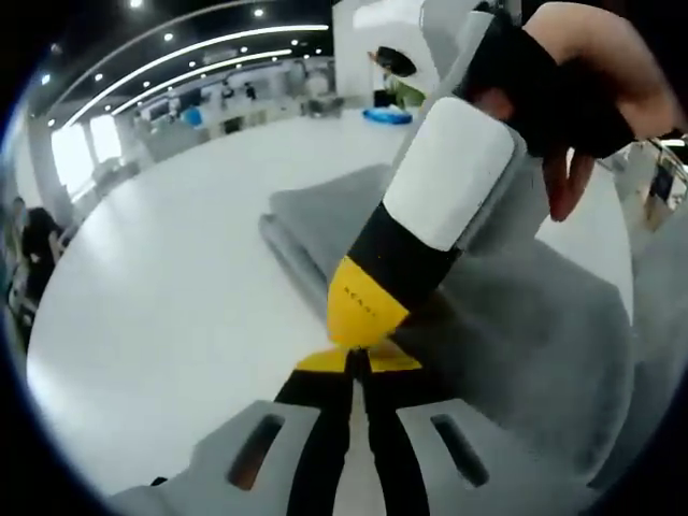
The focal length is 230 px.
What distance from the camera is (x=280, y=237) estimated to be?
19.5 cm

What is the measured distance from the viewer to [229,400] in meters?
0.099

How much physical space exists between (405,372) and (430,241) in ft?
0.192

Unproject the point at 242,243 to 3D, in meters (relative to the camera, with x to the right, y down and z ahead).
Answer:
(-0.108, -0.009, 0.208)

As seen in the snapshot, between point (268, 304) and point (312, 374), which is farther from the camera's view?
point (268, 304)

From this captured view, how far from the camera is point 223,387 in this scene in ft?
0.344

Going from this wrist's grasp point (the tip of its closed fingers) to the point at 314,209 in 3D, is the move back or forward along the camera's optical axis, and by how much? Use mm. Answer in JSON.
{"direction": "forward", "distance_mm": 89}

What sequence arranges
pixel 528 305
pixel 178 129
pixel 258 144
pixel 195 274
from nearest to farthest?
1. pixel 528 305
2. pixel 195 274
3. pixel 258 144
4. pixel 178 129

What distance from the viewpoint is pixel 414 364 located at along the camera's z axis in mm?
88

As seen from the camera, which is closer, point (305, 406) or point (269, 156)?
point (305, 406)

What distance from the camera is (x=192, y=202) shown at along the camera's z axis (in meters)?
0.296

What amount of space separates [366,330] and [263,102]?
3134 millimetres

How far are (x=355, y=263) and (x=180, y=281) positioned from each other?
192mm

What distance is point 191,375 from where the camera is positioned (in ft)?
0.351

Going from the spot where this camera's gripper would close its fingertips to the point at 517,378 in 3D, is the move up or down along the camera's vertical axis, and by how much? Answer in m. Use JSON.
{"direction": "down", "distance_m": 0.028}

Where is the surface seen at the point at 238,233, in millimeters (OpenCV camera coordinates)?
(-121, -20, 221)

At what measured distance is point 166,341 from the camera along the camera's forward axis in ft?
0.405

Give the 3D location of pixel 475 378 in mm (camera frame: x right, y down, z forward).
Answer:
(72, 74, 105)

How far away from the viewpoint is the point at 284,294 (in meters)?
0.161

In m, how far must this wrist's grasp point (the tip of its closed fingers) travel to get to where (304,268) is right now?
0.068

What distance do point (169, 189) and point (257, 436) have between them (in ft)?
1.725

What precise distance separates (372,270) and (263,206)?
22.9cm

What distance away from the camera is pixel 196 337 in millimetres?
130

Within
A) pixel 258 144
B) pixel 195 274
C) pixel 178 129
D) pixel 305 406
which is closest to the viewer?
pixel 305 406

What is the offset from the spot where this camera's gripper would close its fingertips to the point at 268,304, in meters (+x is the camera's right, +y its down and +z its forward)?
(-0.058, -0.013, 0.030)

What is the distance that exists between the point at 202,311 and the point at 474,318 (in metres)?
0.199

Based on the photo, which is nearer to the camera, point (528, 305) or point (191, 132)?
point (528, 305)
